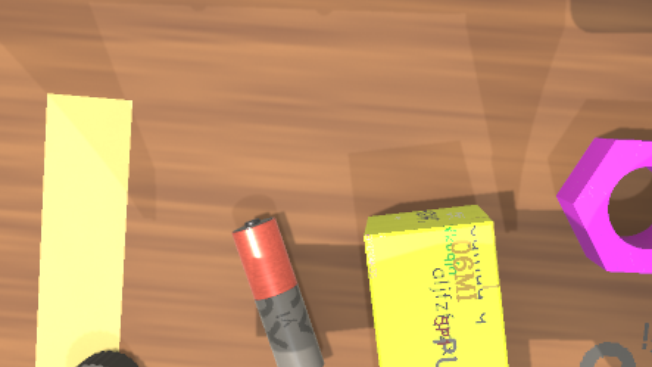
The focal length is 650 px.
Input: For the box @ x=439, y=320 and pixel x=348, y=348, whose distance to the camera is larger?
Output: Pixel x=348, y=348.
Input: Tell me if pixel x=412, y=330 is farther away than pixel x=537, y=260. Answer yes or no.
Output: No.
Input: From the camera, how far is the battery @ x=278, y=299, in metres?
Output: 0.201 m.
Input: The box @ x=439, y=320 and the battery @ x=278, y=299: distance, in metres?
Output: 0.052 m.
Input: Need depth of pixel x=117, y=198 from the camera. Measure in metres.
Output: 0.217 m.
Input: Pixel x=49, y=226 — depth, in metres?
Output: 0.221 m.
